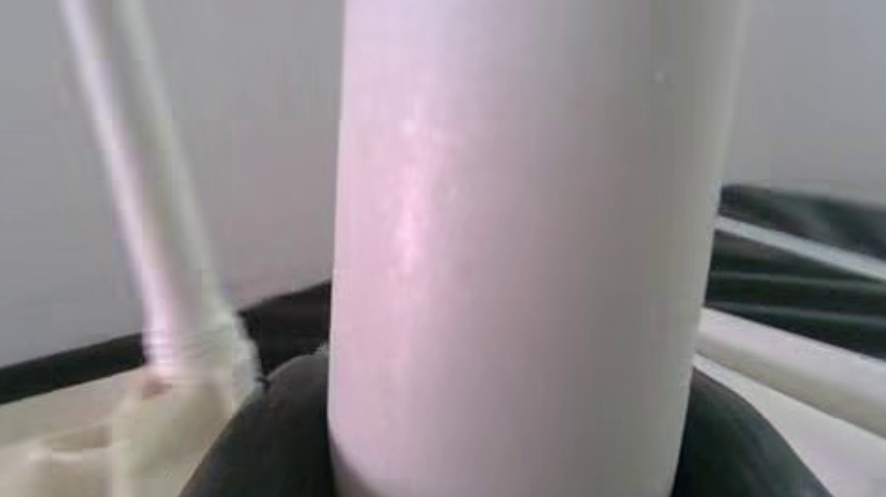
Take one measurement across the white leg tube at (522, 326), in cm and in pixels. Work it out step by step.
Physical size ≈ 3.1 cm
Edge pixels: (334, 318), (694, 334)
Size in pixels = √((694 − 334)² + (334 − 318)²) = 360 px
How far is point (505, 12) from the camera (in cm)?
5.7
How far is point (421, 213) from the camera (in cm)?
6.1
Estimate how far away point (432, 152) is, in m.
0.060
